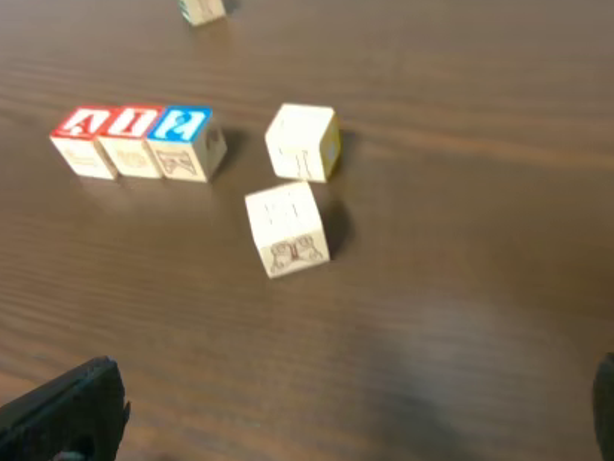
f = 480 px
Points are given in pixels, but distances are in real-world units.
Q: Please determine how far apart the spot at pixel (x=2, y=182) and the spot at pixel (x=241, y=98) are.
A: 6.2in
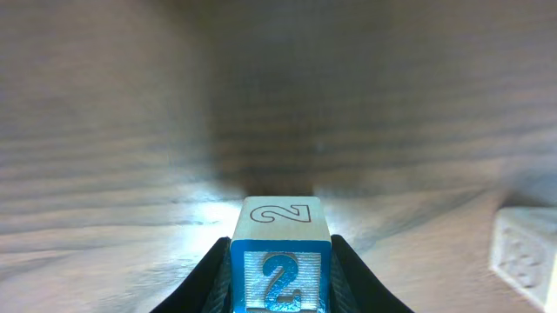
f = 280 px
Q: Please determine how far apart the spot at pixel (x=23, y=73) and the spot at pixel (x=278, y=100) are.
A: 4.4in
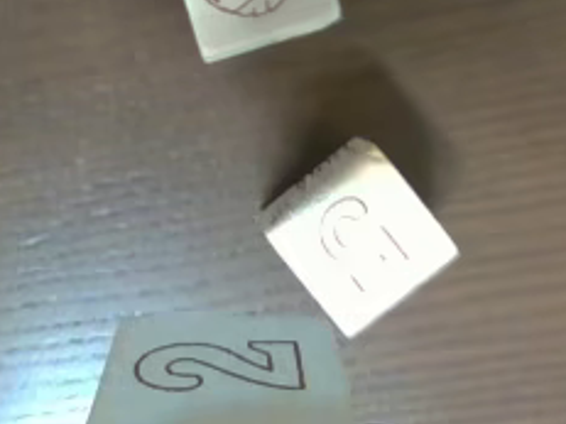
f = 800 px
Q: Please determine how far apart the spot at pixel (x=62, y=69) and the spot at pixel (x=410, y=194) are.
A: 3.5in
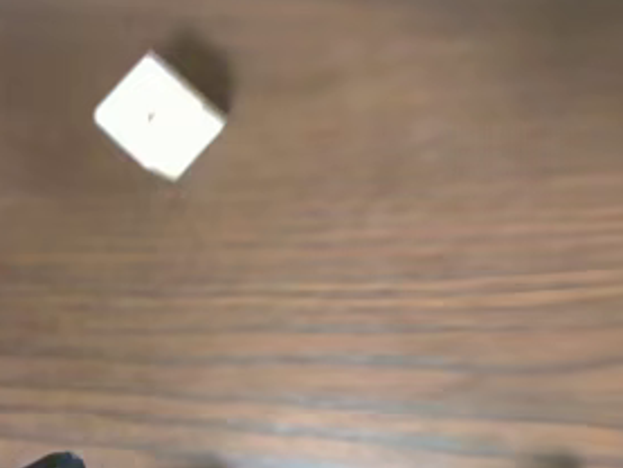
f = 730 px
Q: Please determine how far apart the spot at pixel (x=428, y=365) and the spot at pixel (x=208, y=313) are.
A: 3.6in
